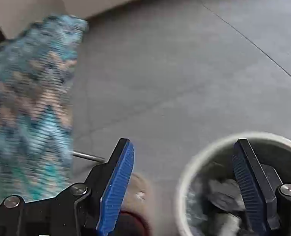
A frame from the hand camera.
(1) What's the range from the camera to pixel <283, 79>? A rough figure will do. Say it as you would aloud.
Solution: Seven hundred sixty millimetres.
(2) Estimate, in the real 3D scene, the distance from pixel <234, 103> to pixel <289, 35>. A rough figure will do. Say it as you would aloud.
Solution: Five hundred eight millimetres.
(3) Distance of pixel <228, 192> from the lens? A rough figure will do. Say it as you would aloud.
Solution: Four hundred nineteen millimetres.
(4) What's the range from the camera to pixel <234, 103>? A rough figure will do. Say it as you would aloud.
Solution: Seven hundred seventy-six millimetres.
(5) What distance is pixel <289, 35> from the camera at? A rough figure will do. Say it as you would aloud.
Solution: Nine hundred two millimetres.
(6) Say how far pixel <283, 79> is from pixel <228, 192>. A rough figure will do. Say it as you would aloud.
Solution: Five hundred seventy millimetres.
